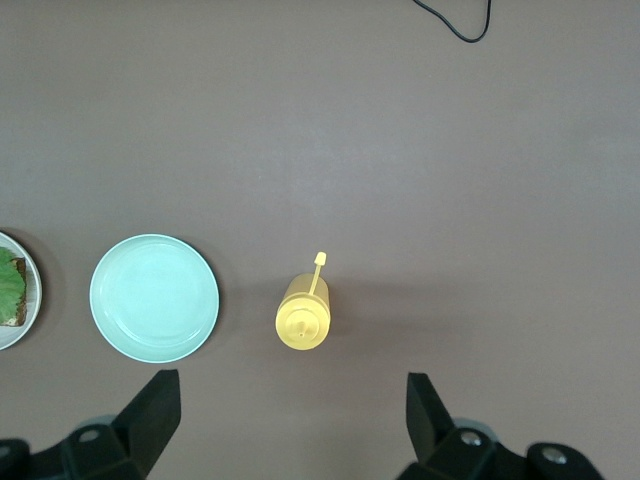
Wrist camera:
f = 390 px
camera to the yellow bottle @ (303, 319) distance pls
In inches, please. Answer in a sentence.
The distance from the camera to the yellow bottle @ (303, 319) is 16.9 inches.
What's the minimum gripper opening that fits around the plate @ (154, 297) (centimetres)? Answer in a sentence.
The real-world width of the plate @ (154, 297) is close to 19.7 centimetres.
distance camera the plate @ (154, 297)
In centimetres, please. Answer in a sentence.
The distance between the lens and the plate @ (154, 297) is 60.2 centimetres.
